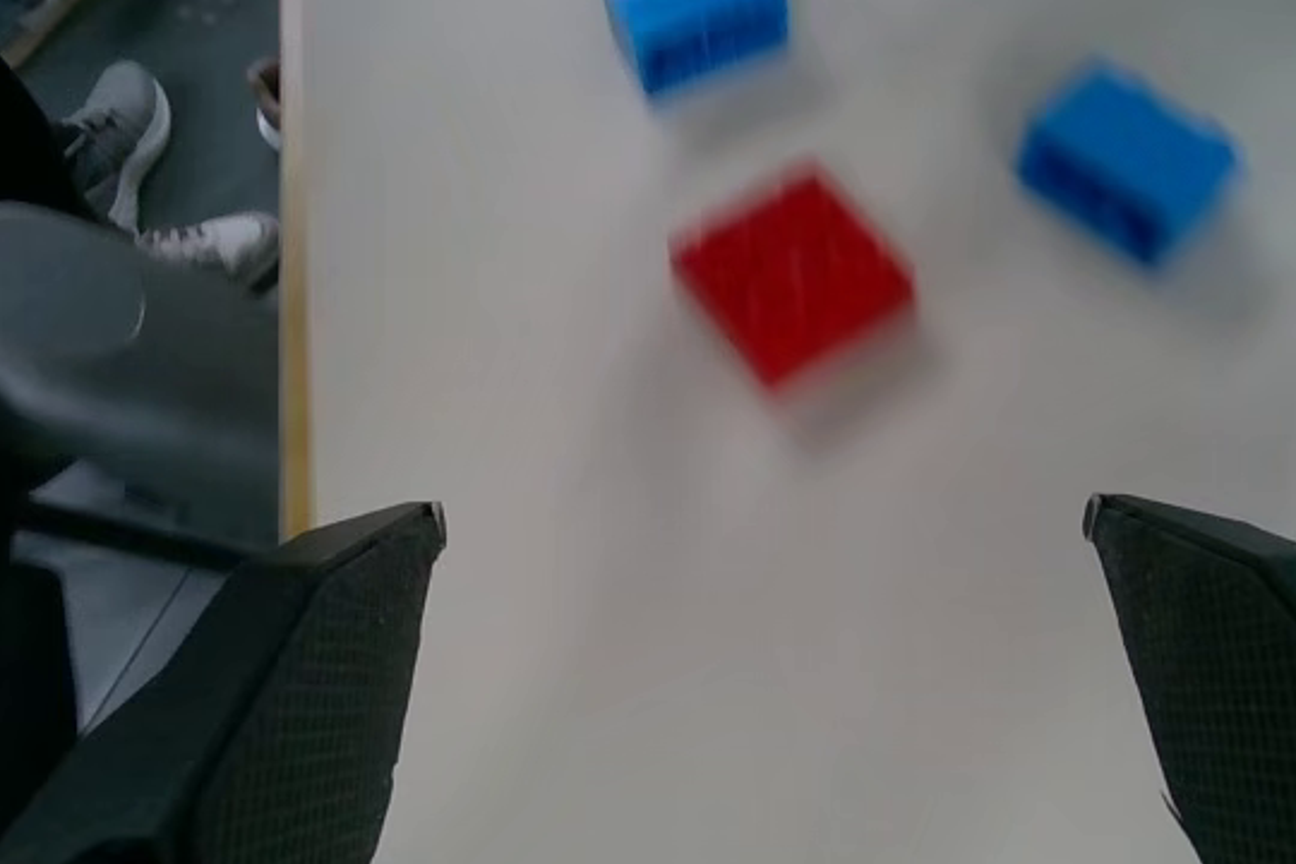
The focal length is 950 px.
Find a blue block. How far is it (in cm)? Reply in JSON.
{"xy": [1136, 166], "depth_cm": 16.9}
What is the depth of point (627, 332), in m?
0.186
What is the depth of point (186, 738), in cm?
5.8
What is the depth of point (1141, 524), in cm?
9.3
